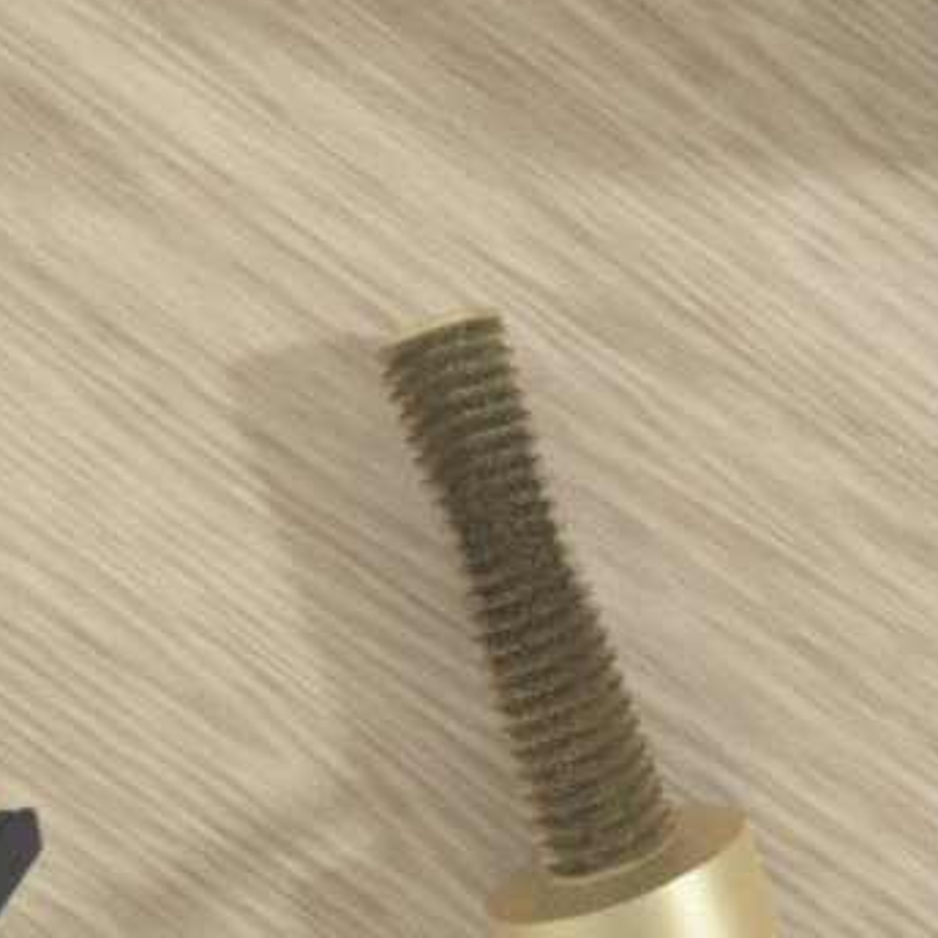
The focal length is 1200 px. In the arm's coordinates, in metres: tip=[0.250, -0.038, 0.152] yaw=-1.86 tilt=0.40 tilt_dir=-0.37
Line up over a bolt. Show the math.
Bolt: pixel (557, 672)
Where the gripper would land: (509, 726)
Error right in the image ≈ 0.008 m
Error up in the image ≈ 0.012 m
Image right, in the arm's axes = (cos(yaw), sin(yaw)) = (cos(-1.86), sin(-1.86)) = (-0.285, -0.958)
Image up, in the arm's axes = (-sin(yaw), cos(yaw)) = (0.958, -0.285)
Move = error right · image right + error up · image up = 0.008 · (-0.285, -0.958) + 0.012 · (0.958, -0.285) = (0.009, -0.011) m
Goal = tip + move = (0.250, -0.038) + (0.009, -0.011) = (0.259, -0.049) m
Length of the move = √(0.009² + (-0.011)²) = 0.014 m
Lined up before moving (within 0.02 m)? 0.014 < 0.02, so yes
